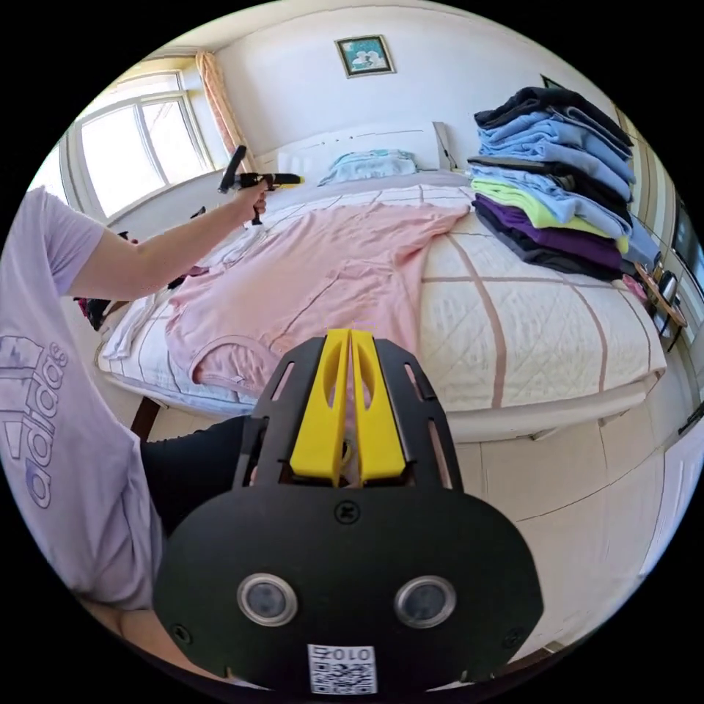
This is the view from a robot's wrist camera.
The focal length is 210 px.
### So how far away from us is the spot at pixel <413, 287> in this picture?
25.2 cm

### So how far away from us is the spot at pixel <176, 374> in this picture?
33.4 cm

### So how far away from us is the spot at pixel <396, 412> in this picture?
7.5 cm

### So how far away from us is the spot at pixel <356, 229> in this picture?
44.5 cm

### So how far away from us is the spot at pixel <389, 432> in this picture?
6.9 cm

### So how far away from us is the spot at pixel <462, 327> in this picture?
21.9 cm

